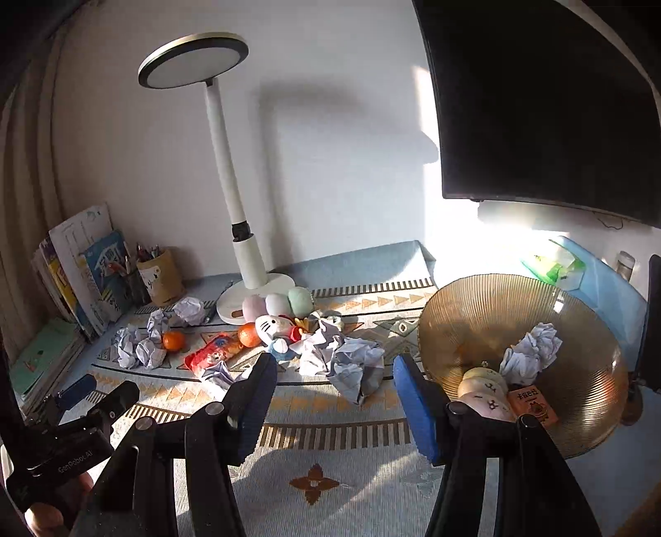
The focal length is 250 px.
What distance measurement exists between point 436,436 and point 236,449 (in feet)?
0.20

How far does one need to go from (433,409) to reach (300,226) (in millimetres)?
466

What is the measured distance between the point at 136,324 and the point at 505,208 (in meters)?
0.86

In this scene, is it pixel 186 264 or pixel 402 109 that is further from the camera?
pixel 186 264

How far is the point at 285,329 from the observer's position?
0.33 metres

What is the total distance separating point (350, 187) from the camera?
449mm

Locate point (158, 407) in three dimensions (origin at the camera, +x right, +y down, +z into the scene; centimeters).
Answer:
(-24.3, 15.9, 26.7)

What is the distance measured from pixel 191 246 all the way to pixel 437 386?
0.59 meters

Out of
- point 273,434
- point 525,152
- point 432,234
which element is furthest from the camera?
point 432,234

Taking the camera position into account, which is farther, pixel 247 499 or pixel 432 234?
pixel 432 234

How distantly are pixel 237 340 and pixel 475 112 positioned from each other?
505mm

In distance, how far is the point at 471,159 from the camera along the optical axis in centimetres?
30.8

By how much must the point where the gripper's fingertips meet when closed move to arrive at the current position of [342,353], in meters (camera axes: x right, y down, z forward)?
(0.008, 0.025, 0.123)

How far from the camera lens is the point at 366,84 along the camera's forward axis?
1.114ft

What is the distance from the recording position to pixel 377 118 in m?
0.38

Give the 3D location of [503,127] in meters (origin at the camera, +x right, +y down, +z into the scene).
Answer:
(0.266, -0.260, 0.268)

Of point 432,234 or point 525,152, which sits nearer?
point 525,152

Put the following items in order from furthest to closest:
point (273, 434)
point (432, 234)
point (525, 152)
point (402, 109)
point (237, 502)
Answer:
point (432, 234)
point (402, 109)
point (525, 152)
point (273, 434)
point (237, 502)

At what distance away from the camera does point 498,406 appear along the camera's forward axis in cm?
15.6

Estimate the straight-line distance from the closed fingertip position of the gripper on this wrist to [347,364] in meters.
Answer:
0.12

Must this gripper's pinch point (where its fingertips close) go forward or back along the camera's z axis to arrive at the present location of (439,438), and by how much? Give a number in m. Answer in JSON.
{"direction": "back", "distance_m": 0.065}

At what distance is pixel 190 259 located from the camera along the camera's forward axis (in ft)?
1.79

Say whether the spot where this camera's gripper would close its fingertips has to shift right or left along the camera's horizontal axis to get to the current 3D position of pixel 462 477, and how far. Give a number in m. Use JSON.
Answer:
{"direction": "right", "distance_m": 0.031}

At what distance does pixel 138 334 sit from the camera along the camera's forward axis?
1.141ft

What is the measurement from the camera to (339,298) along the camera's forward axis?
0.44m

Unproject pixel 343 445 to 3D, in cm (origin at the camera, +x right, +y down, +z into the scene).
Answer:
(1.0, 14.9, 21.7)

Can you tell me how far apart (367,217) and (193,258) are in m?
0.41
